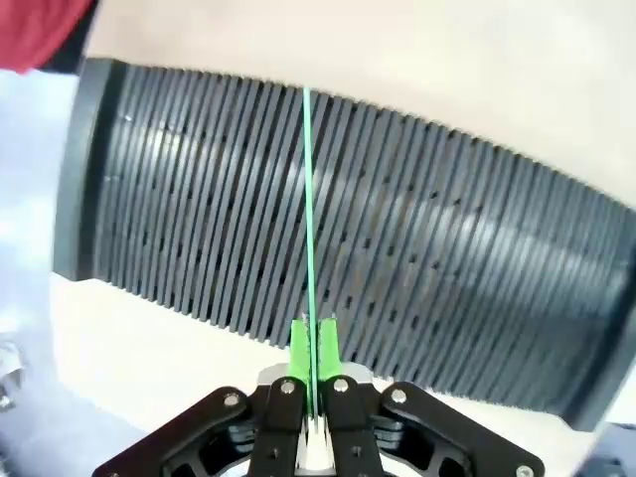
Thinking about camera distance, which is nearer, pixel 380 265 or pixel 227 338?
pixel 380 265

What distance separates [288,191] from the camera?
0.756ft

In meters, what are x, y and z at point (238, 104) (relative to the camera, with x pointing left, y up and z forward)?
(0.052, 0.093, 0.224)

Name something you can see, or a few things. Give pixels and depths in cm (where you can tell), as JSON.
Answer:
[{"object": "PCB", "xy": [309, 220]}, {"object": "rack", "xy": [447, 269], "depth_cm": 22.8}]

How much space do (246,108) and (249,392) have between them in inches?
8.72

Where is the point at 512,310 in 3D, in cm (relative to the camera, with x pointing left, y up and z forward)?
(-13.7, -4.7, 22.6)

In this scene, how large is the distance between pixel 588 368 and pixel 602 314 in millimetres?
46

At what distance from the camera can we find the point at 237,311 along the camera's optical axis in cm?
25.1

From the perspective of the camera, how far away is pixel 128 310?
0.291m

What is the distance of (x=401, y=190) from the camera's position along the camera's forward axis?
22.3cm

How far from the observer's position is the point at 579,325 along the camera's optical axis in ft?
0.716

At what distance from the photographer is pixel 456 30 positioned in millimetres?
215

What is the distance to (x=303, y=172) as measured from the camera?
0.744ft

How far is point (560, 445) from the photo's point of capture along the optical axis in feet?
0.859

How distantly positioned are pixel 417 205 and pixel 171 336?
0.745 ft

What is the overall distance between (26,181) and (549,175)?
1.957 metres

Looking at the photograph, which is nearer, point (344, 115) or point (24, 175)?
point (344, 115)
